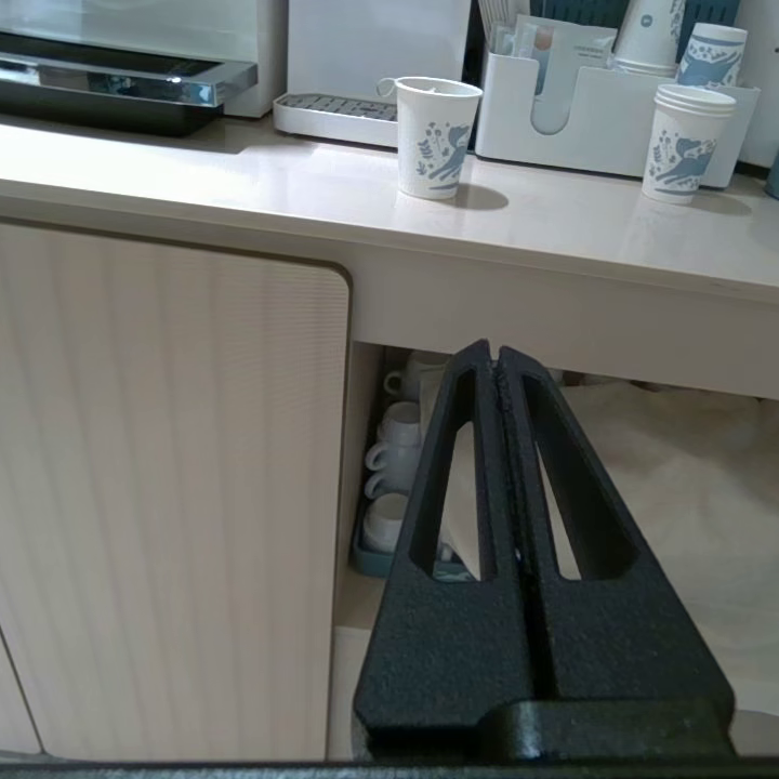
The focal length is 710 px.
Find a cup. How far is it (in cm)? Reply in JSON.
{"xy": [695, 109], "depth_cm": 64.5}
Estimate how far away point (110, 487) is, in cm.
69.8
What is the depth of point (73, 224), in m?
0.559
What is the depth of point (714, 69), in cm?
70.2
